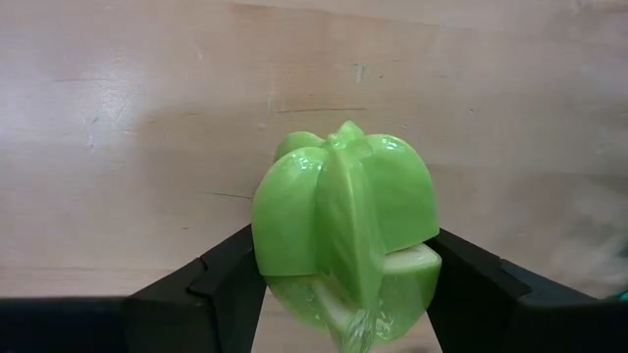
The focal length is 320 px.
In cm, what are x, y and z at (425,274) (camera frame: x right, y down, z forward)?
(2.9, 2.5, 8.3)

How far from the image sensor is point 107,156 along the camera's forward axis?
102 mm

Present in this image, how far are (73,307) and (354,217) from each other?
54 millimetres

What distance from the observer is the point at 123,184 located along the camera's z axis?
10.5 centimetres

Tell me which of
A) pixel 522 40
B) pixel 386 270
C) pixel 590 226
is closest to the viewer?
pixel 386 270

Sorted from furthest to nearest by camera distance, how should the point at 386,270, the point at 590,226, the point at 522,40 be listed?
the point at 590,226
the point at 522,40
the point at 386,270

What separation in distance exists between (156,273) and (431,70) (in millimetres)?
120

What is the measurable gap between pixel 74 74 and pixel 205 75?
3.8 cm

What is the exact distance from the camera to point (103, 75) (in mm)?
94

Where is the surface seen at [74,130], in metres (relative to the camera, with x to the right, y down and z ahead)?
(-0.076, -0.015, 0.098)

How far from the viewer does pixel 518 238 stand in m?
0.128

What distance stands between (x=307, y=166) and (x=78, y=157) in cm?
7.7

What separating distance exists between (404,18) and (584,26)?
2.34 inches

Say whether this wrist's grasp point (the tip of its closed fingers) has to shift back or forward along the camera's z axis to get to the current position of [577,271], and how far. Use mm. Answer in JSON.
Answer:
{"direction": "forward", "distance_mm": 27}

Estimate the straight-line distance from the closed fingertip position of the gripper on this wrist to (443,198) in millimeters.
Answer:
40

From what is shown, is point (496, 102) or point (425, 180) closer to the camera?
point (425, 180)

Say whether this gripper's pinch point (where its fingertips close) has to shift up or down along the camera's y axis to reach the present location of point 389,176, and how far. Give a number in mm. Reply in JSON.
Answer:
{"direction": "up", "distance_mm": 20}

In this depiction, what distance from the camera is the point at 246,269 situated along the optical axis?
3.05 inches

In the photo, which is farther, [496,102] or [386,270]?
[496,102]

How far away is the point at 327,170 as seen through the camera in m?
0.079

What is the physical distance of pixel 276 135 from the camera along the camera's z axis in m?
0.105

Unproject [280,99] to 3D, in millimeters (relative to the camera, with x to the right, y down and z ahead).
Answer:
(-11, -25, 101)

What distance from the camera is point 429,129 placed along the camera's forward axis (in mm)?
109

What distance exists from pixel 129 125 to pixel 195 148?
21mm

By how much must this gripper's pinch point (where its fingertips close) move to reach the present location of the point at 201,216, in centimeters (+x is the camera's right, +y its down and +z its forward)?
(-5.0, -0.6, 0.2)

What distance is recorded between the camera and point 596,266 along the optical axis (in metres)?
0.136

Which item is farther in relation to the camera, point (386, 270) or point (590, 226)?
point (590, 226)
